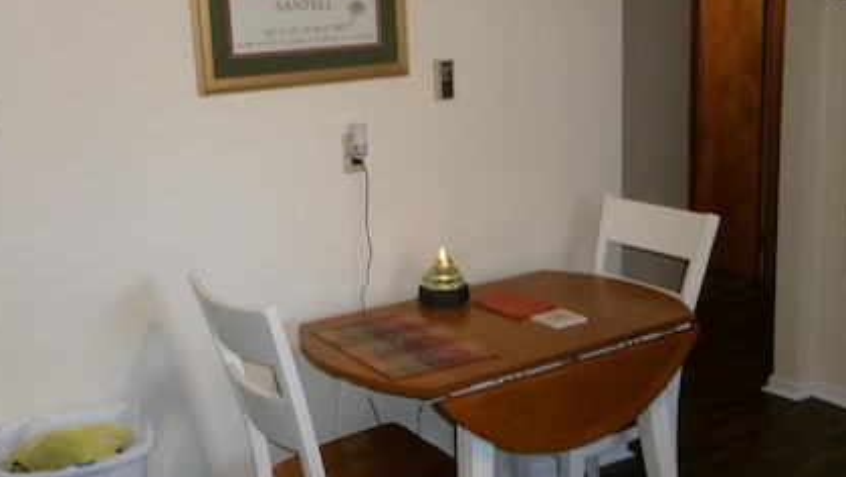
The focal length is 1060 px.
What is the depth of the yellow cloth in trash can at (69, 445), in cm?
237.9
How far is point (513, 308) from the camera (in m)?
2.77
